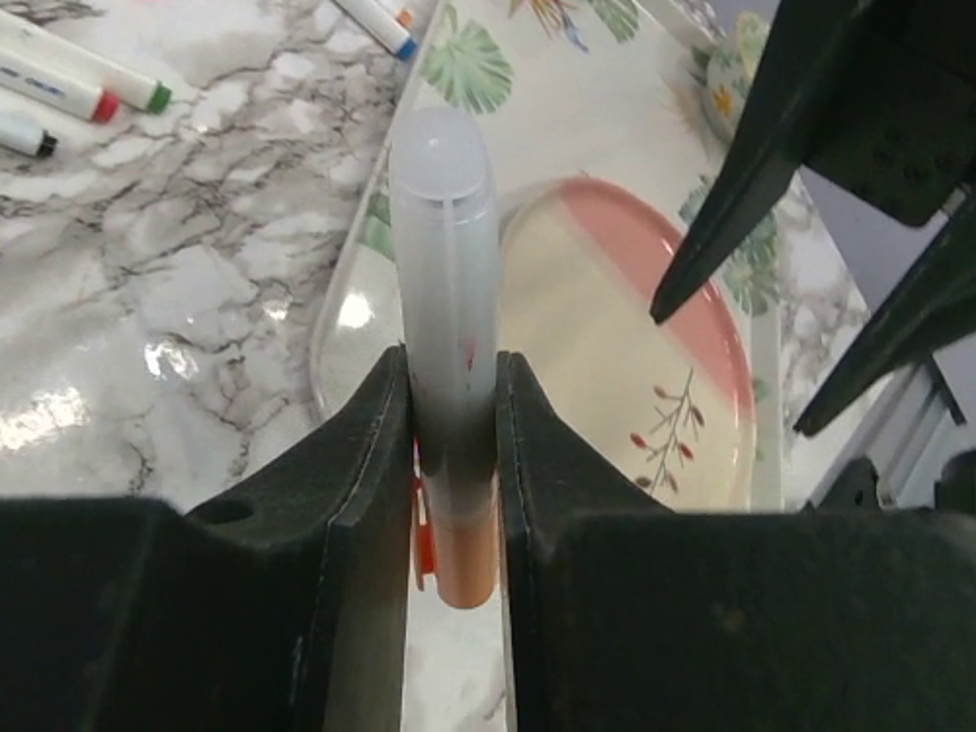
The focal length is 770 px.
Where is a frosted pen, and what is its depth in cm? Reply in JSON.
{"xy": [442, 196], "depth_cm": 9.7}
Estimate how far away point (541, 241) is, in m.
0.40
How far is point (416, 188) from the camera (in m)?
0.10
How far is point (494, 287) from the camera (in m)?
0.11
